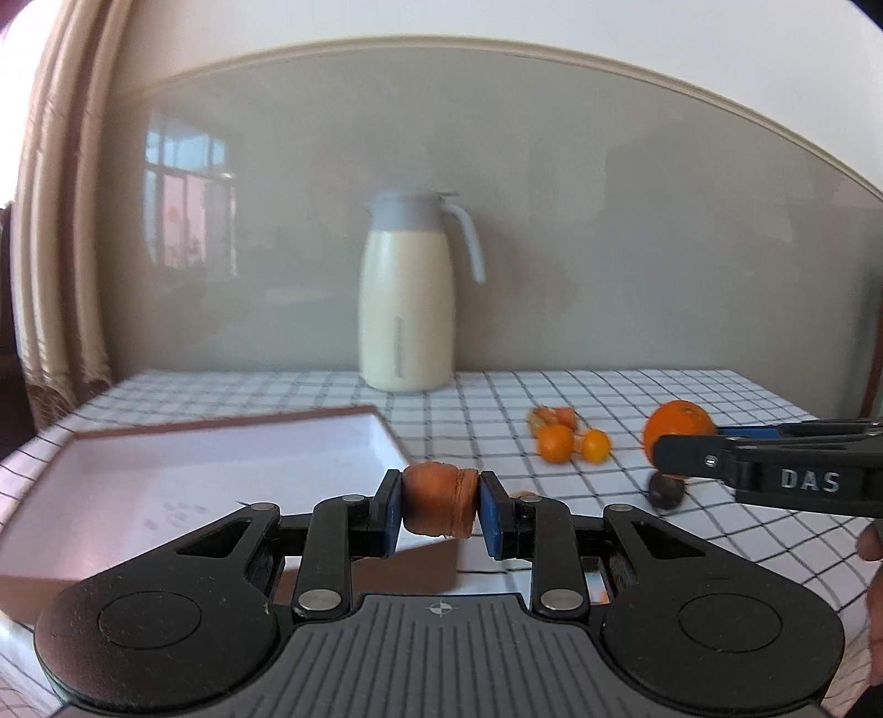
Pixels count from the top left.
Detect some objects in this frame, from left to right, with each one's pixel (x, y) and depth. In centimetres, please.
1. cream thermos jug: [407, 305], 52.9 cm
2. dark purple fruit: [664, 492], 30.6 cm

